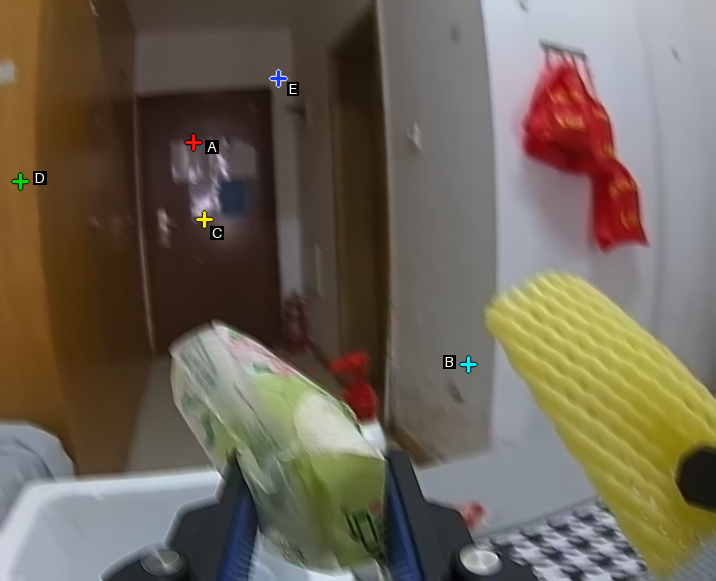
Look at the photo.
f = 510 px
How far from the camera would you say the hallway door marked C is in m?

The hallway door marked C sits about 3.68 metres away.

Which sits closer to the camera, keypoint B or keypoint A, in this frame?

Keypoint B, I think.

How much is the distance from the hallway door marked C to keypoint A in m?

About 0.60 metres, straight-line.

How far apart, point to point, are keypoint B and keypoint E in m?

About 2.97 metres apart.

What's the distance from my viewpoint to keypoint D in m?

The depth is 1.11 metres.

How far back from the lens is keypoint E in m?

Estimated at 3.71 metres.

